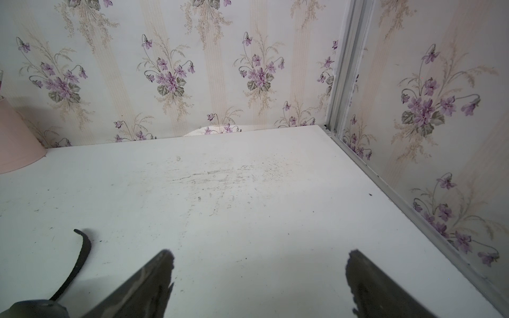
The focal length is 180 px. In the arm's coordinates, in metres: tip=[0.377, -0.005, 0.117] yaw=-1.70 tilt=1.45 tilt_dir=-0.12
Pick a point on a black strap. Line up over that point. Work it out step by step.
Black strap: at (82, 253)
Where the gripper would land: below the image
Offset right in the image ≈ -0.211 m
Offset up in the image ≈ 0.063 m
Image right, in the arm's axes = (cos(yaw), sin(yaw)) = (cos(-1.70), sin(-1.70)) = (-0.129, -0.992)
Image up, in the arm's axes = (-sin(yaw), cos(yaw)) = (0.992, -0.129)
Move = offset right × image right + offset up × image up = -0.211 × (-0.129, -0.992) + 0.063 × (0.992, -0.129) = (0.090, 0.201) m
Target = tip + move = (0.377, -0.005) + (0.090, 0.201) = (0.467, 0.196) m
Distance to move = √(0.090² + 0.201²) = 0.220 m
Lined up before moving (within 0.02 m)? 0.220 ≥ 0.02, so no
